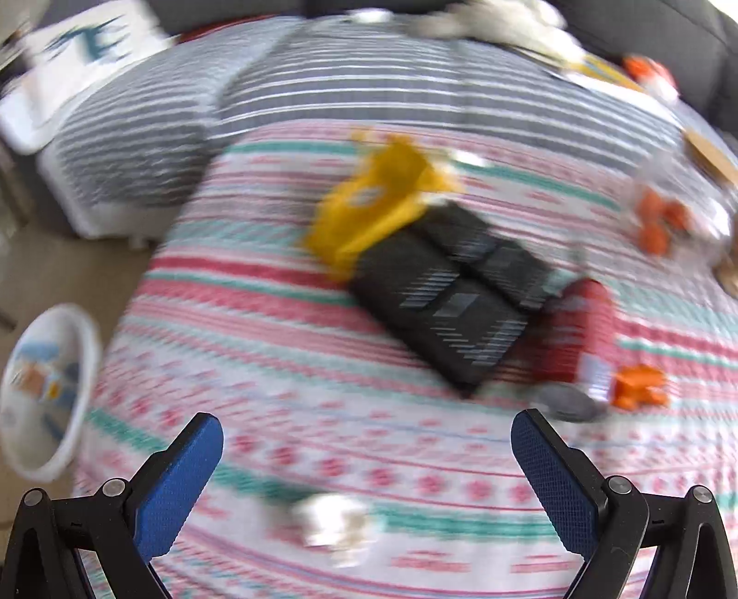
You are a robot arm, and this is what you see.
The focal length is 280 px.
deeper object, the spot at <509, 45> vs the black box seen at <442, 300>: spot at <509, 45>
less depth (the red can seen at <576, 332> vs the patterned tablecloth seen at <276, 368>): red can
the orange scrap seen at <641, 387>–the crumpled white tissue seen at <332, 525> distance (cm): 21.6
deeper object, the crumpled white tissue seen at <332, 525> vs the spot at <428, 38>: spot at <428, 38>
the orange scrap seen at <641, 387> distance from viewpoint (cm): 15.6
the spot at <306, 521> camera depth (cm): 15.6
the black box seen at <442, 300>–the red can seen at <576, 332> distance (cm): 8.4
